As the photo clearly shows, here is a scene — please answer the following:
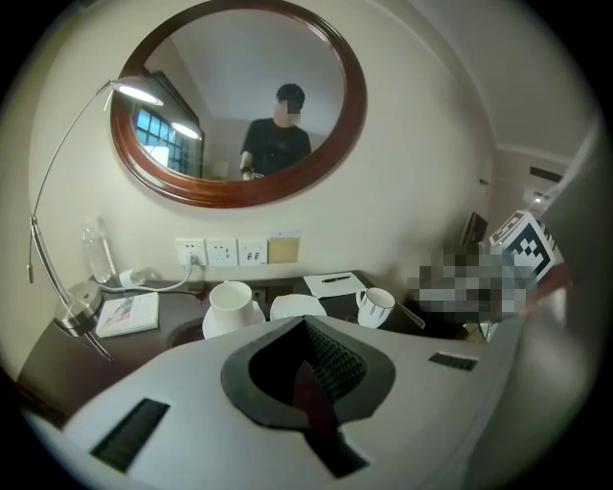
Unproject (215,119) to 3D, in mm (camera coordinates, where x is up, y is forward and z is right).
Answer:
(314, 265, -224)

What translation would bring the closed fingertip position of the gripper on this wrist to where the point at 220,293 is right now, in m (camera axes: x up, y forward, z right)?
(-0.051, 0.152, -0.177)

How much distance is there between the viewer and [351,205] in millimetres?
497

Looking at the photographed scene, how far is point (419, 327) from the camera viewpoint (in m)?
0.326

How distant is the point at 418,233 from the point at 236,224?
91.3 cm

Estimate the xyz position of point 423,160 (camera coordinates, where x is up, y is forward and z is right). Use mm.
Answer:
(408, 534, 593)

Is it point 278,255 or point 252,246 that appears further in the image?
point 278,255

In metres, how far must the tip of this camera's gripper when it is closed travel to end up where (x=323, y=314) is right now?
0.284

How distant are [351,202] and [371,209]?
0.346ft

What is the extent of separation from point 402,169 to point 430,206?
361 millimetres

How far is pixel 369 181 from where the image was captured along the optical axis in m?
0.485

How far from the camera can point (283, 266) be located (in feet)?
1.635

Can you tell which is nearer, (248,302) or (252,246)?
(248,302)

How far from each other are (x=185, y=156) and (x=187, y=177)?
5.7 centimetres

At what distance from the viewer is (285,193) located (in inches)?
15.34

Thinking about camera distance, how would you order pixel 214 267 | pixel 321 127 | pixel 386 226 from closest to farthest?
pixel 321 127, pixel 214 267, pixel 386 226

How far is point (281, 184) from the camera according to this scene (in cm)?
37.5

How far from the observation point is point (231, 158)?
0.317 meters

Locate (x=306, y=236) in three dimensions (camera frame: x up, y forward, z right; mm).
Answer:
(19, 485, 7)

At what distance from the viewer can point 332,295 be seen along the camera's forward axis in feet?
1.449

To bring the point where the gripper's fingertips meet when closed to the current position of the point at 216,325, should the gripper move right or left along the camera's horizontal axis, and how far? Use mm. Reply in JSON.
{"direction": "left", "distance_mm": 201}

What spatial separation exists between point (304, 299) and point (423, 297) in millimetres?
1084

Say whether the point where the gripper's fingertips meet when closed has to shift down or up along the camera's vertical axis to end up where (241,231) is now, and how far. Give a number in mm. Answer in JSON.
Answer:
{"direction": "up", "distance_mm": 87}

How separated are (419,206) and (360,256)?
1.434 ft

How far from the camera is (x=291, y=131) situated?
0.339m

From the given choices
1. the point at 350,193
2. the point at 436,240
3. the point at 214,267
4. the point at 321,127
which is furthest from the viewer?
the point at 436,240

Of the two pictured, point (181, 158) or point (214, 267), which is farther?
point (214, 267)
